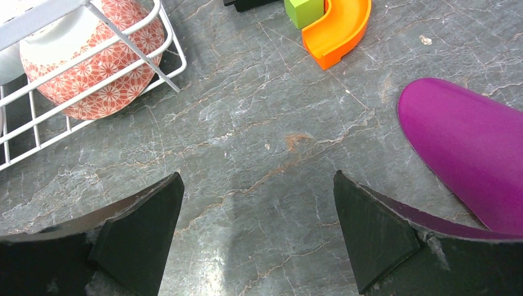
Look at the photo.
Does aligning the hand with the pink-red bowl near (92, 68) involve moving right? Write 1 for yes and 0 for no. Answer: 0
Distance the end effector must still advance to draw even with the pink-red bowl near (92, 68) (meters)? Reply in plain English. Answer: Approx. 0.079 m.
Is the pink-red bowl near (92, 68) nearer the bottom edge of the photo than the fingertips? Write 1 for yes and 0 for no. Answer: 0.
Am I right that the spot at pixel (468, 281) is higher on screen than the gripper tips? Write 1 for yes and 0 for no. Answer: 0.
